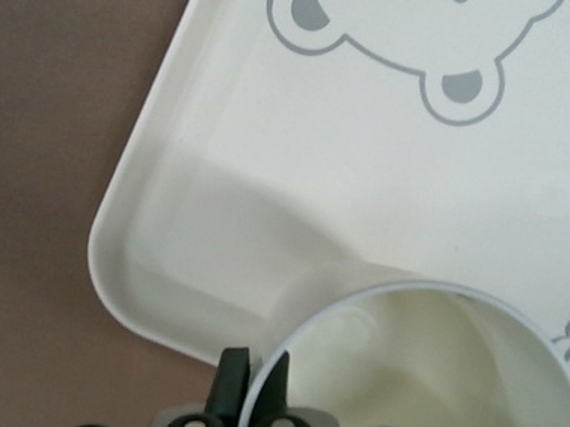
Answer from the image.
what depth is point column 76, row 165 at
It's about 215 mm away.

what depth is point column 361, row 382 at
It's about 216 mm away.

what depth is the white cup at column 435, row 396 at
It's about 198 mm away.

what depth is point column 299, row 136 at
It's about 214 mm away.

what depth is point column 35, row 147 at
It's about 214 mm away.

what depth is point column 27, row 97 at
It's about 210 mm away.

